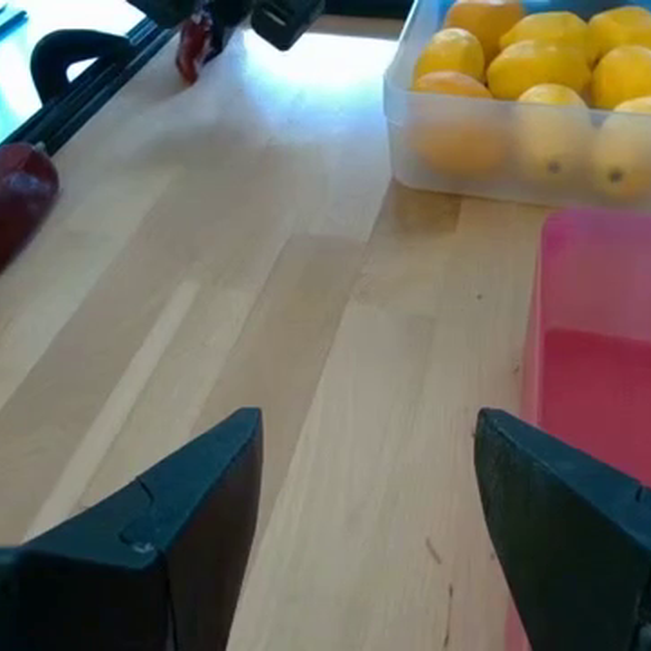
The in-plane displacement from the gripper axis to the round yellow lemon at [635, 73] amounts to 7.5 in right and 3.3 in up.
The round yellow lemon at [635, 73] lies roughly 14.8 in from the fingertips.
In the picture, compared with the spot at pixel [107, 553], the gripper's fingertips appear higher.
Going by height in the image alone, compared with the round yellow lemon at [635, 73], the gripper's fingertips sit lower.
